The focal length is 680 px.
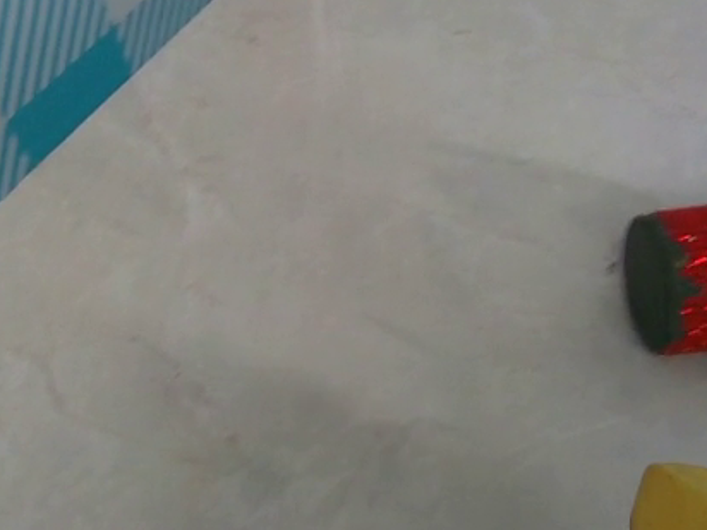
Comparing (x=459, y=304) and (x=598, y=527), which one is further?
(x=459, y=304)

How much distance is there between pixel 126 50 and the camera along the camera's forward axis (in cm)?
37.4

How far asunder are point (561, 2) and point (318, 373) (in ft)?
0.697

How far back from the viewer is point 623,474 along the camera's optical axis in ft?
0.584

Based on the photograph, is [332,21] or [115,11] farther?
[115,11]

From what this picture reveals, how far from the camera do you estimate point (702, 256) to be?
17.2cm

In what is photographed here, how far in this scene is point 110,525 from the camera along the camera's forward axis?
0.178m

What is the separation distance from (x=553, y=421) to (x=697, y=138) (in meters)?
0.126

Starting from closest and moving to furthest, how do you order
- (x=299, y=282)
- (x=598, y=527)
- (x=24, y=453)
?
(x=598, y=527), (x=24, y=453), (x=299, y=282)

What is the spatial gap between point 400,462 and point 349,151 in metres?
0.125

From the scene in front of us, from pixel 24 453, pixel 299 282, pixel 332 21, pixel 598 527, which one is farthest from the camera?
pixel 332 21

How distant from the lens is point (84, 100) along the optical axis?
35.8cm

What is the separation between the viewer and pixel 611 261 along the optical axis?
21.9 cm

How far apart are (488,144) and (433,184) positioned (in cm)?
2.8

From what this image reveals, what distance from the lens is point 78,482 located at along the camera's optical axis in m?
0.187

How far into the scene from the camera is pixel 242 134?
0.273 meters

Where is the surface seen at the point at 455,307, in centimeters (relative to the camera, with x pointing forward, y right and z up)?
(21.3, 3.1, -1.3)

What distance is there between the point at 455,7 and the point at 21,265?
22.2 centimetres

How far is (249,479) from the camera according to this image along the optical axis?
7.25 inches

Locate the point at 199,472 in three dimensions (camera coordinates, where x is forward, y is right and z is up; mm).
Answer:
(186, -43, -58)

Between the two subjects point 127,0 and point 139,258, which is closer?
point 139,258

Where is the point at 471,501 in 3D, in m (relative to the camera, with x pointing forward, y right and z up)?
(0.177, 0.030, -0.061)

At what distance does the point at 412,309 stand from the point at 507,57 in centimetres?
13.4
